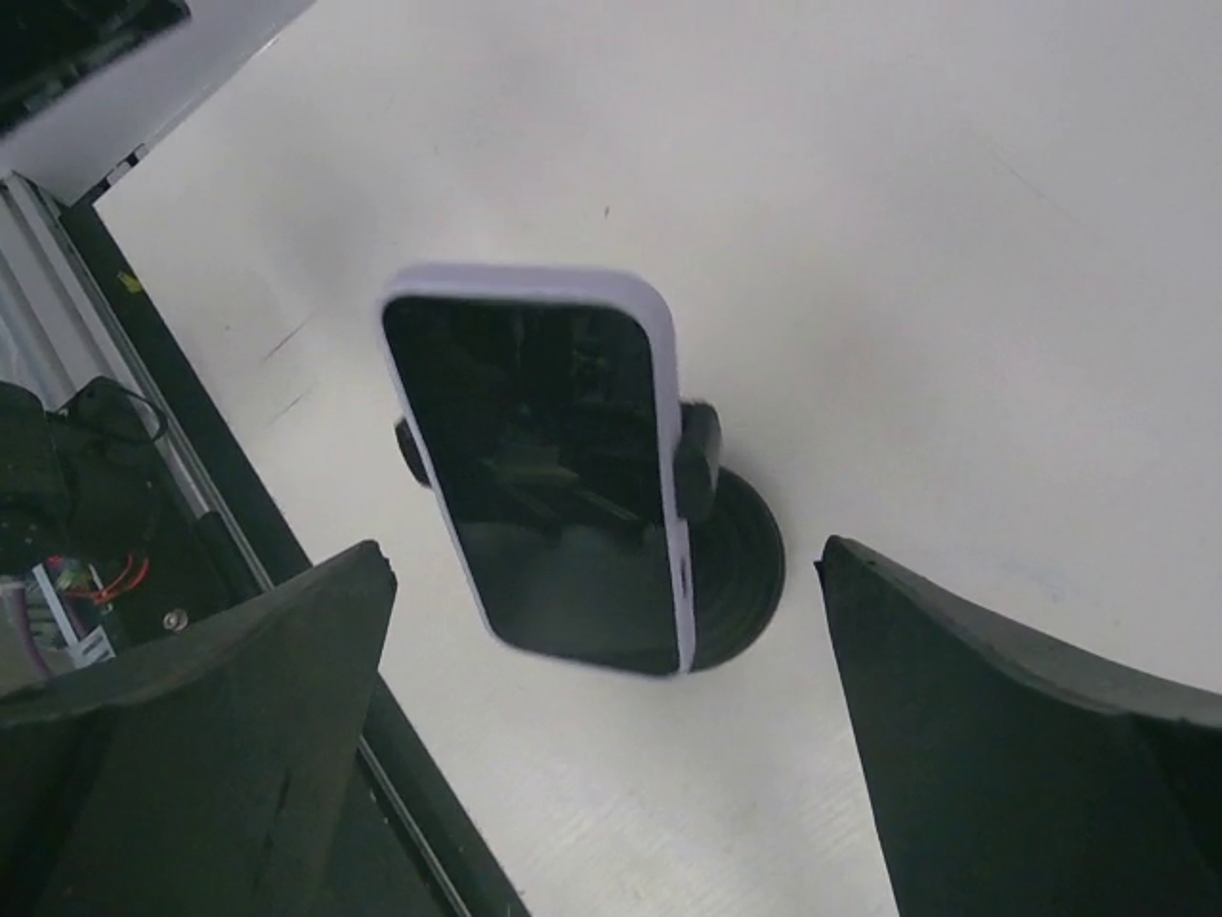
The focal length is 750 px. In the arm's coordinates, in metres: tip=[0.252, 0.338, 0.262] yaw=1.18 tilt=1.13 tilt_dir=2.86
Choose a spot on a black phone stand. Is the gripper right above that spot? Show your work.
Black phone stand: at (732, 526)
Going straight down, the gripper lands at: (665, 586)
Error right in the picture: about 0.010 m
Error up in the picture: about 0.042 m
Picture right, in the arm's axes = (cos(yaw), sin(yaw)) = (cos(1.18), sin(1.18)) = (0.381, 0.925)
Picture up, in the arm's axes = (-sin(yaw), cos(yaw)) = (-0.925, 0.381)
Move = error right * picture right + error up * picture up = 0.010 * (0.381, 0.925) + 0.042 * (-0.925, 0.381) = (-0.035, 0.025) m
Target = tip + move = (0.252, 0.338) + (-0.035, 0.025) = (0.217, 0.363) m
Distance to move = sqrt((-0.035)^2 + 0.025^2) = 0.043 m
Lined up (within 0.02 m)? 0.043 >= 0.02, so no
